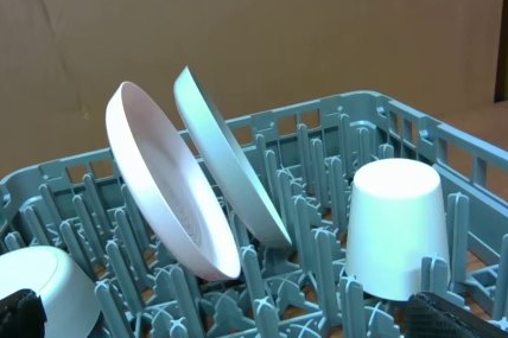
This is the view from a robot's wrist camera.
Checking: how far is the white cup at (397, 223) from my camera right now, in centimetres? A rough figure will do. It's roughly 26 centimetres from the lens.
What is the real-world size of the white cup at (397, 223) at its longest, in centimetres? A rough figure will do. Around 10 centimetres, longest side.
